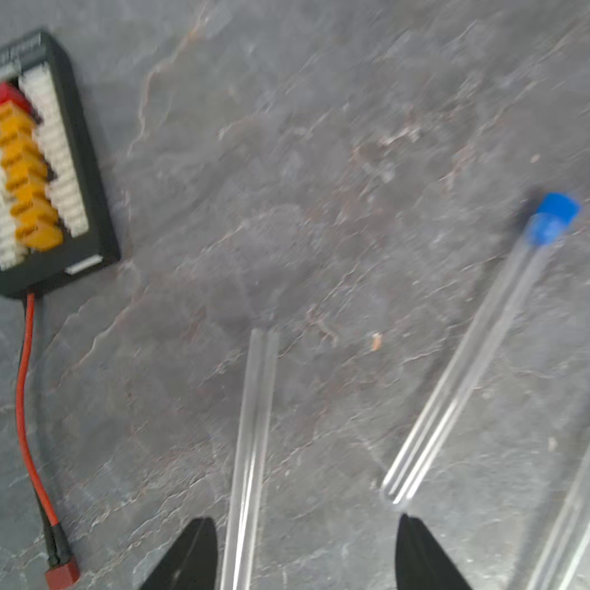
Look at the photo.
> In the direction the gripper is pointing, how far off is the bare tube @ 249,468?
3.3 inches
> From the jaws, how far left or right is the bare tube @ 249,468?
1.1 inches left
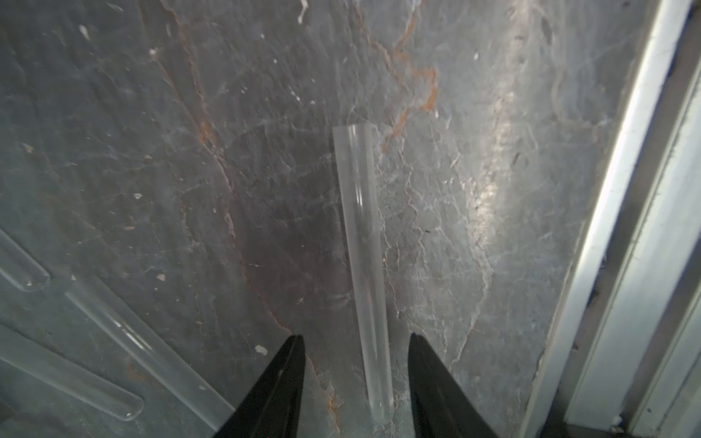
> In the direction the gripper is pointing, how far off is the rail @ 625,227?
0.9 inches
> From the jaws, how far left or right is the rail @ 625,227?
4.2 inches right
